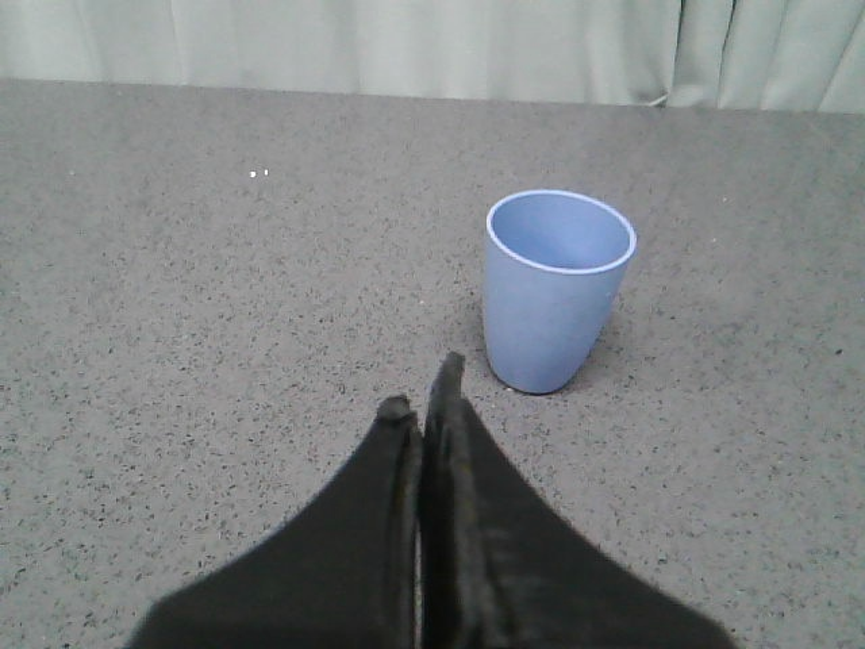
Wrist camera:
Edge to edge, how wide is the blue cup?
about 0.070m

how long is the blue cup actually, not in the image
about 0.118m

